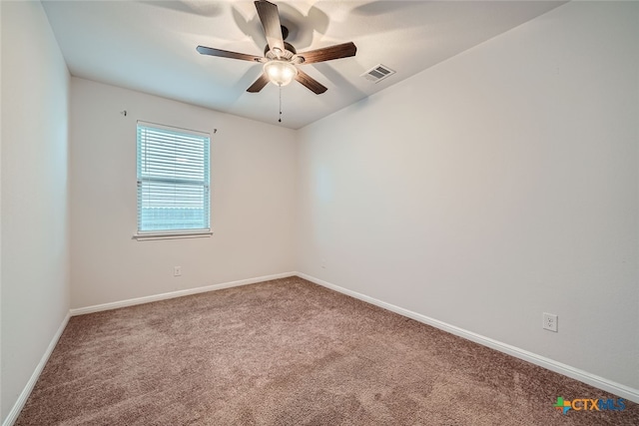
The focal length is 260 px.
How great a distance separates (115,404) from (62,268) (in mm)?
1710

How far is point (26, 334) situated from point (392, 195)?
319 centimetres

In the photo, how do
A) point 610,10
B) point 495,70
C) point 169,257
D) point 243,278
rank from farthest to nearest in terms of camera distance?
point 243,278, point 169,257, point 495,70, point 610,10

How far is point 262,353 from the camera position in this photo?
211cm

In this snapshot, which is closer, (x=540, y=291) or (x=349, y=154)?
(x=540, y=291)

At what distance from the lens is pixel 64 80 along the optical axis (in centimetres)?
254

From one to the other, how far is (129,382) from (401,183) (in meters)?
2.92

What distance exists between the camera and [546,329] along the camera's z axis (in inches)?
74.8

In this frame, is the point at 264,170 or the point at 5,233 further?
the point at 264,170

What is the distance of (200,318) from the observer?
2783 mm

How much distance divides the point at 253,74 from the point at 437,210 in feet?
7.87

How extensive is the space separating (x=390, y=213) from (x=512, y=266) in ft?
4.14

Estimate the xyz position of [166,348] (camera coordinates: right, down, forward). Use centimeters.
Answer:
(-130, 116, 218)

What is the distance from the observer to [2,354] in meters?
1.30

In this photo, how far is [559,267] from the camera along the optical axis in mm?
1844

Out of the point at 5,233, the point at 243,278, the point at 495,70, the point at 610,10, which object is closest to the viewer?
the point at 5,233

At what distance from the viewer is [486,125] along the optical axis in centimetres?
222

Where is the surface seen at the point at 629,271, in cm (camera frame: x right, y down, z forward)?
(192, 36, 159)

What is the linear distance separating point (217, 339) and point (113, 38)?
2781 mm

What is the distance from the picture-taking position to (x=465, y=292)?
7.75 ft

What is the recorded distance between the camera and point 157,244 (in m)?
3.35

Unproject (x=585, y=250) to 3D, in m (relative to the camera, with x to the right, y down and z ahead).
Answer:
(1.81, 0.26, 1.74)

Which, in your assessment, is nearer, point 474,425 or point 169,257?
point 474,425
